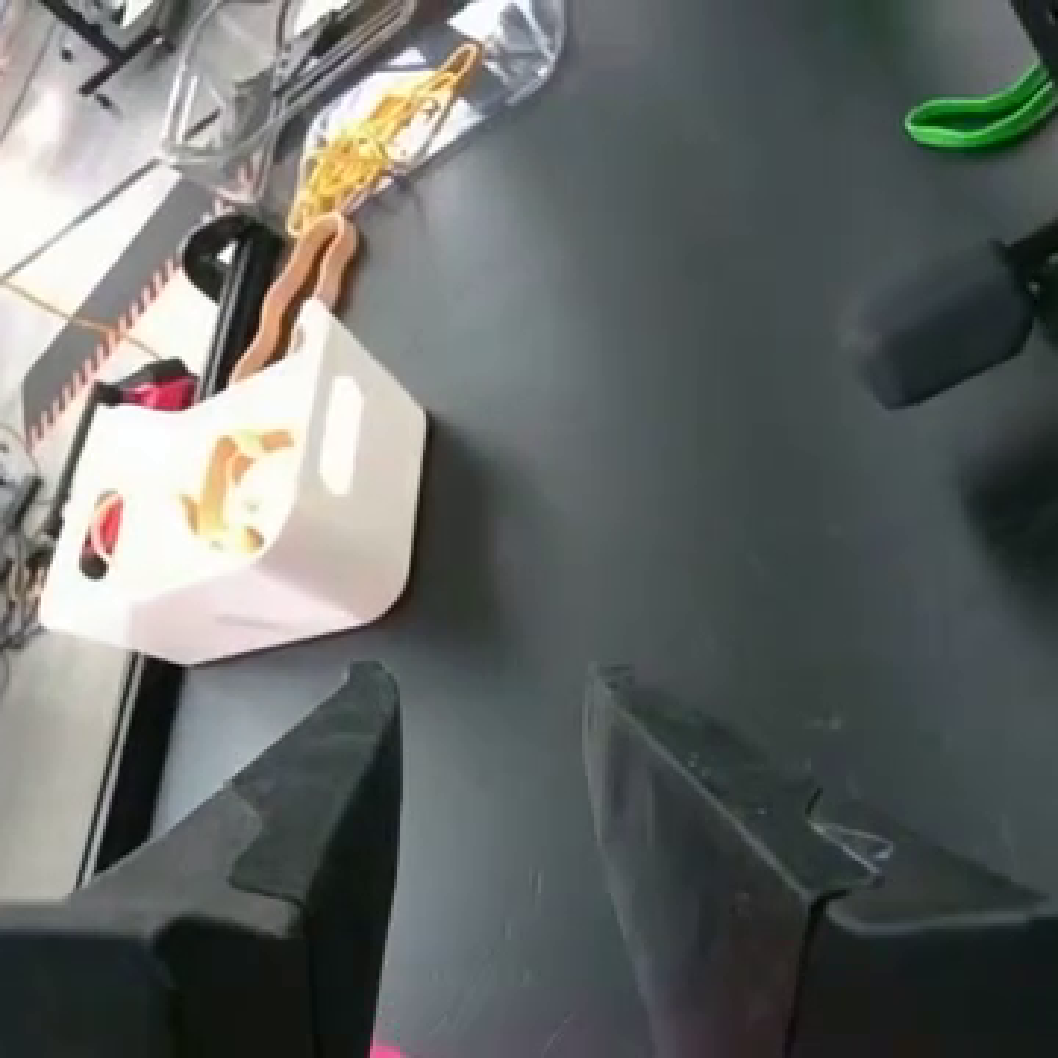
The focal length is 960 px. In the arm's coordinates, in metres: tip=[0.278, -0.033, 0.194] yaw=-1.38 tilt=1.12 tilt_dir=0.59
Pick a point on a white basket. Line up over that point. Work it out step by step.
White basket: pixel (195, 603)
Spot straight below the gripper: (954, 983)
Error right in the picture ≈ -0.250 m
Error up in the picture ≈ 0.182 m
Picture right, in the arm's axes = (cos(yaw), sin(yaw)) = (cos(-1.38), sin(-1.38)) = (0.190, -0.982)
Picture up, in the arm's axes = (-sin(yaw), cos(yaw)) = (0.982, 0.190)
Move = error right × picture right + error up × picture up = -0.250 × (0.190, -0.982) + 0.182 × (0.982, 0.190) = (0.131, 0.280) m
Target = tip + move = (0.278, -0.033) + (0.131, 0.280) = (0.409, 0.247) m
Length of the move = √(0.131² + 0.280²) = 0.309 m
Lined up before moving (within 0.02 m)? 0.309 ≥ 0.02, so no
